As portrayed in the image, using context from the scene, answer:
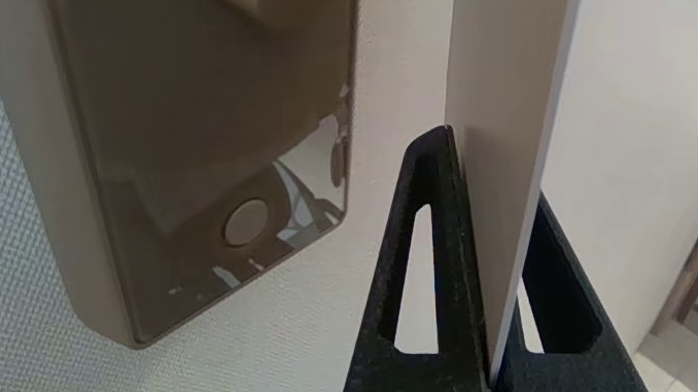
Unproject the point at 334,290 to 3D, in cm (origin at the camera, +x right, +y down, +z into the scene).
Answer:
(-0.6, 3.6, 25.8)

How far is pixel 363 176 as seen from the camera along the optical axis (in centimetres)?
22.9

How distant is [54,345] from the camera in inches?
6.95

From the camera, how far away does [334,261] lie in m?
0.245

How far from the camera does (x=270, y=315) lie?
239 mm

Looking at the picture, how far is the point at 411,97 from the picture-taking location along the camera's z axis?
0.226m

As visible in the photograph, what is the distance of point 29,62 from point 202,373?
0.137 m

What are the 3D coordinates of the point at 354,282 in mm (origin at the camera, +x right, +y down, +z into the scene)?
(2, 34, 265)

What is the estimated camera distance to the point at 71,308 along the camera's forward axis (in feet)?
0.571

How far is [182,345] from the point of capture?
0.702ft

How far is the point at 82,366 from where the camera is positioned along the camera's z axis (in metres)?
0.188

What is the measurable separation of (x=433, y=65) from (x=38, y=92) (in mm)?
132
